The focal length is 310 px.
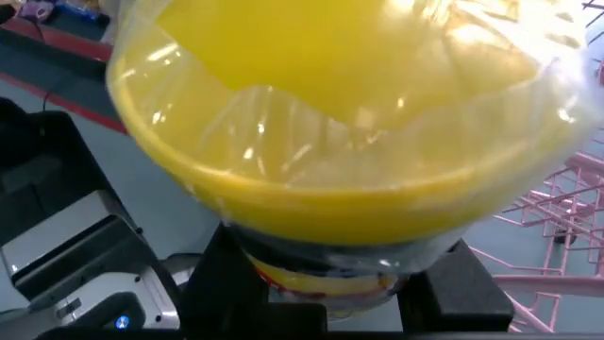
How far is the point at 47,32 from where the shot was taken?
0.806 m

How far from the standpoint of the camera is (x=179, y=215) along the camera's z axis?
1050mm

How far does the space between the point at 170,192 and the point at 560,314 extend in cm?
125.1

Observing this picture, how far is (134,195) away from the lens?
110.2cm

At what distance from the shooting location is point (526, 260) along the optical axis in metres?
0.919

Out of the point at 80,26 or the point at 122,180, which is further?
the point at 122,180

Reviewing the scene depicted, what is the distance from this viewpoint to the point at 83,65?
1306 mm

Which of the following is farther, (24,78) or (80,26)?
(24,78)

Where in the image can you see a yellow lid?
(349, 123)

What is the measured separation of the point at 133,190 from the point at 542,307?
4.350 feet

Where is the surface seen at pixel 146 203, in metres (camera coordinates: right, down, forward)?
(-0.531, 0.113, 1.083)

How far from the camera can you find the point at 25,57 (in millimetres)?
1386

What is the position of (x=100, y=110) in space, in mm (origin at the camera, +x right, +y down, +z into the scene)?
(-764, -237, 1191)

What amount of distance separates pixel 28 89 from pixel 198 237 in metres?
1.049

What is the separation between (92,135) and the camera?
1228 mm

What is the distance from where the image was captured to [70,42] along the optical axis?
0.781m

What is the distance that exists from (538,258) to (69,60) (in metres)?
1.906
